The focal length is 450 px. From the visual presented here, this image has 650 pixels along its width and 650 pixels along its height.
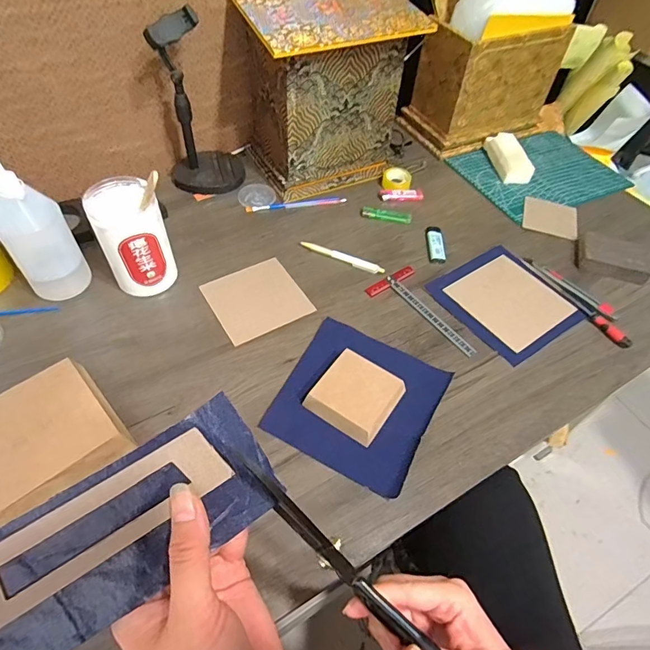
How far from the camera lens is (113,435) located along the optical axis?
1.507 feet

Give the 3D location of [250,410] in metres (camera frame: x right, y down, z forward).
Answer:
(-0.088, 0.101, 0.525)

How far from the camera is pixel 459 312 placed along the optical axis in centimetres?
63.5

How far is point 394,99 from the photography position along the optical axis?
745 millimetres

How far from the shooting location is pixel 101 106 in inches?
28.13

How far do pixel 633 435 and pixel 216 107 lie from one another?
4.776 feet

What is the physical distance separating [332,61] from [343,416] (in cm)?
50.2

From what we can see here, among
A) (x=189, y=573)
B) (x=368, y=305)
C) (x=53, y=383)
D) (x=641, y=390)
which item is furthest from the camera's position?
(x=641, y=390)

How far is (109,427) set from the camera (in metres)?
0.465

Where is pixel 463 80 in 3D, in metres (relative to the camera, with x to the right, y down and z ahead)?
(0.244, -0.432, 0.788)

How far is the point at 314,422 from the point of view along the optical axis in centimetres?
52.7

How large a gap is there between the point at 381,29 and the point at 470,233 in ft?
1.088

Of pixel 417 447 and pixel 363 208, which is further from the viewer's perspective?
pixel 363 208

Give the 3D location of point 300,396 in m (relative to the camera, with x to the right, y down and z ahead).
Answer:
(-0.030, 0.086, 0.541)

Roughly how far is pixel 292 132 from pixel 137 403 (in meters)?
0.464

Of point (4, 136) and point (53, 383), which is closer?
point (53, 383)

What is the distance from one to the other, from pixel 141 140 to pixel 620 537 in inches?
56.26

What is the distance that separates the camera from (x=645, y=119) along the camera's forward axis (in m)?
1.106

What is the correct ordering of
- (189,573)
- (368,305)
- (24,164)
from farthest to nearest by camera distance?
(24,164), (368,305), (189,573)

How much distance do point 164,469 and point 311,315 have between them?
0.398 meters

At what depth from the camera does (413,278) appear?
67.8 cm

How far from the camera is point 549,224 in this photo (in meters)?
0.769
